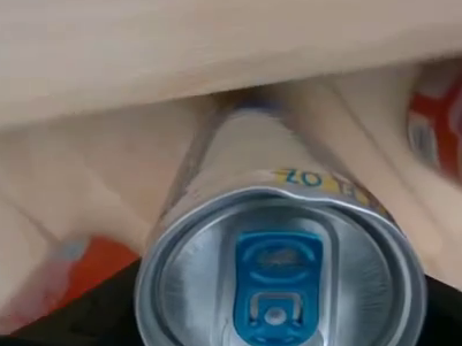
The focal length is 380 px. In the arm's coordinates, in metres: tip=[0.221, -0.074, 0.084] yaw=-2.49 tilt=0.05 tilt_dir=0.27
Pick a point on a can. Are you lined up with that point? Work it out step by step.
Can: pixel (281, 290)
Where the gripper would land: (264, 257)
Gap right in the image ~ 0.001 m
Gap up in the image ~ 0.014 m, after correcting for the viewing angle (in raw pixels, the point is below the landing spot)
Image right, in the arm's axes = (cos(yaw), sin(yaw)) = (cos(-2.49), sin(-2.49)) = (-0.795, -0.606)
Image up, in the arm's axes = (-sin(yaw), cos(yaw)) = (0.606, -0.795)
Move = gap right * image right + gap up * image up = 0.001 * (-0.795, -0.606) + 0.014 * (0.606, -0.795) = (0.008, -0.012) m
New position = tip + move = (0.221, -0.074) + (0.008, -0.012) = (0.229, -0.086) m
Length of the move = sqrt(0.008**2 + (-0.012)**2) = 0.014 m
Lined up (within 0.02 m)? 0.014 < 0.02, so yes
